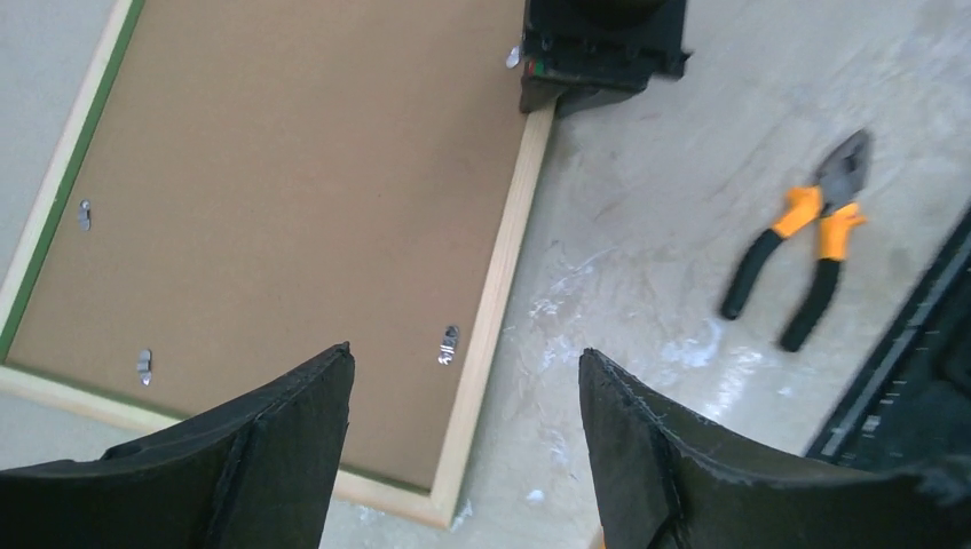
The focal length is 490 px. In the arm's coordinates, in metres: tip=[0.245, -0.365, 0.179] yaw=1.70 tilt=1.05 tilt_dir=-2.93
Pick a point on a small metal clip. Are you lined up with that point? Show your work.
Small metal clip: pixel (450, 342)
Spot straight below the gripper: (514, 369)
Offset right in the picture ≈ -0.039 m
Offset up in the picture ≈ 0.016 m
Picture right, in the arm's axes = (cos(yaw), sin(yaw)) = (cos(1.70), sin(1.70)) = (-0.129, 0.992)
Picture up, in the arm's axes = (-sin(yaw), cos(yaw)) = (-0.992, -0.129)
Move = offset right × picture right + offset up × picture up = -0.039 × (-0.129, 0.992) + 0.016 × (-0.992, -0.129) = (-0.011, -0.041) m
Goal = tip + move = (0.245, -0.365) + (-0.011, -0.041) = (0.234, -0.406) m
Length of the move = √((-0.011)² + (-0.041)²) = 0.042 m
Lined up (within 0.02 m)? 0.042 ≥ 0.02, so no
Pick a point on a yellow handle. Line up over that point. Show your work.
Yellow handle: pixel (837, 223)
Spot straight below the gripper: (514, 369)
Offset right in the picture ≈ 0.192 m
Offset up in the picture ≈ 0.084 m
Picture right, in the arm's axes = (cos(yaw), sin(yaw)) = (cos(1.70), sin(1.70)) = (-0.129, 0.992)
Picture up, in the arm's axes = (-sin(yaw), cos(yaw)) = (-0.992, -0.129)
Move = offset right × picture right + offset up × picture up = 0.192 × (-0.129, 0.992) + 0.084 × (-0.992, -0.129) = (-0.108, 0.180) m
Goal = tip + move = (0.245, -0.365) + (-0.108, 0.180) = (0.137, -0.185) m
Length of the move = √((-0.108)² + 0.180²) = 0.210 m
Lined up already (within 0.02 m)? 0.210 ≥ 0.02, so no
